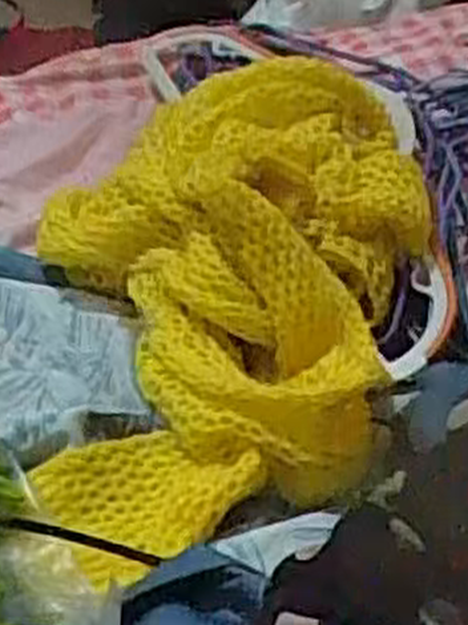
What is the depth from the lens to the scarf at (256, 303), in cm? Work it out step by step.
Edge pixels: (210, 76), (210, 534)
Actual size across the view: about 25.5 cm
Size in pixels = 534 - 76 = 458 px
Focal length: about 1040 px
Depth = focal length * actual size / size in pixels = 1040 * 25.5 / 458 = 57.9 cm
